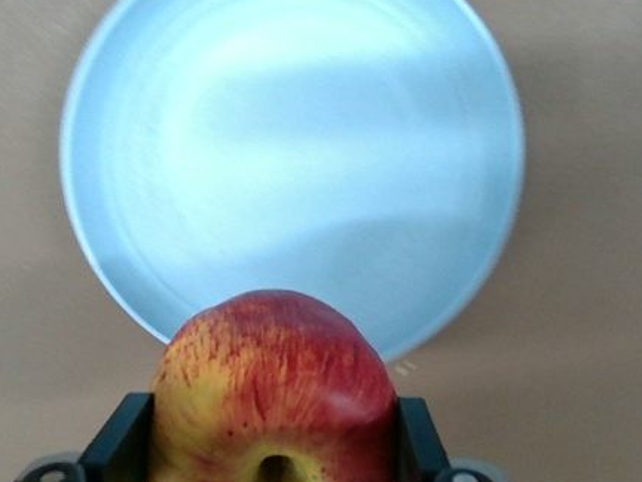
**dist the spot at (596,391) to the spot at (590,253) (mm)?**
About 83 mm.

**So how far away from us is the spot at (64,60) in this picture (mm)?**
252 mm from the camera.

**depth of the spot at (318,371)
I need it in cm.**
The camera is 14.0 cm from the spot at (318,371).

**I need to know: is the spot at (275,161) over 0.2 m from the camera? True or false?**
True.

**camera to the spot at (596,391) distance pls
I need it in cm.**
Roughly 32.5 cm from the viewpoint.

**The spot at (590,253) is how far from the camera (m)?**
That's 0.299 m.

